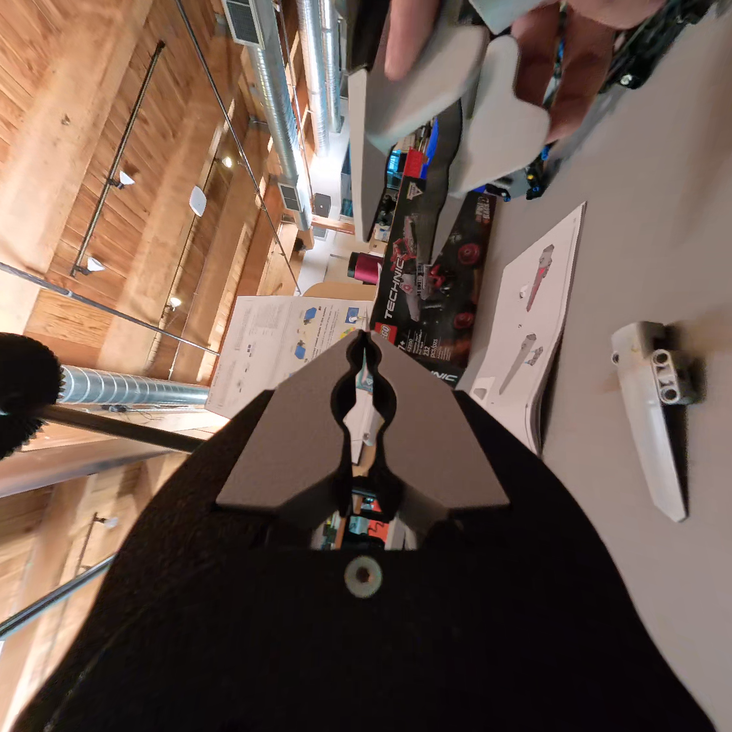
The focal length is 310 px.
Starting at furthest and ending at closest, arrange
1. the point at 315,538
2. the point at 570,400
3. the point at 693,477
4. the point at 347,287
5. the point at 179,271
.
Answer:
the point at 179,271 → the point at 315,538 → the point at 347,287 → the point at 570,400 → the point at 693,477

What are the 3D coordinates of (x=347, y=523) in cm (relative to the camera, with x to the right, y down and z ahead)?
(-11.9, 98.8, 193.0)

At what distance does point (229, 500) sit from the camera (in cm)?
6.5

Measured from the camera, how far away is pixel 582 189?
24.2 cm

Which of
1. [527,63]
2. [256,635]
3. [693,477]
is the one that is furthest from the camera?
[527,63]

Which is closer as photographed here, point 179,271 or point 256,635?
point 256,635

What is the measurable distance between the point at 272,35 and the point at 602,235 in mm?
4834

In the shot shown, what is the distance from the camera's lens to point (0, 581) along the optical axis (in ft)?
8.573

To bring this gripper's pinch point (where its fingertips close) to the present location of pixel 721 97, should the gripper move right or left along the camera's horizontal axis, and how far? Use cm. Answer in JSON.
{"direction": "right", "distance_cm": 17.0}

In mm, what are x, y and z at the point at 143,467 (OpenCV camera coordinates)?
(-2975, 1356, 4114)

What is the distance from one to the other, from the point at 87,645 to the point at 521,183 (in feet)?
1.309

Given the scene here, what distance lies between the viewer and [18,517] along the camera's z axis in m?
2.639

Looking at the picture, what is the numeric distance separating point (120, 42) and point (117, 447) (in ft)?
10.382

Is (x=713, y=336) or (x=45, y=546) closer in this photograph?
(x=713, y=336)

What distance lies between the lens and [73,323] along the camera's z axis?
273.4 cm

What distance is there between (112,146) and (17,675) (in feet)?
15.897

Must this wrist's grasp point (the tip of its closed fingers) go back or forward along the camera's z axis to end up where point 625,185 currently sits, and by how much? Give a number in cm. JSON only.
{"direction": "forward", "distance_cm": 4.3}

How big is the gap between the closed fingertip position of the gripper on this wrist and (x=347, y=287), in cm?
46.3

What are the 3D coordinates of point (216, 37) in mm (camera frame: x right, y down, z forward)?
(-1780, -3918, 3663)

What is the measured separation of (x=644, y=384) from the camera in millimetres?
141

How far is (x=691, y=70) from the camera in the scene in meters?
0.167

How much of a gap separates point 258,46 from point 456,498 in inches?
186.09

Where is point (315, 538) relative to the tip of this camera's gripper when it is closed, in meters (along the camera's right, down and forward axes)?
(-0.392, 1.343, 2.213)

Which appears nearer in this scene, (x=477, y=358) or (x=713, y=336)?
(x=713, y=336)

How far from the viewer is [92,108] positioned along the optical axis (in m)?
2.142

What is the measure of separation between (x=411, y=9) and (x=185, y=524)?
172mm

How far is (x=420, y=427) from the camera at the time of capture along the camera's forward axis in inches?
3.31
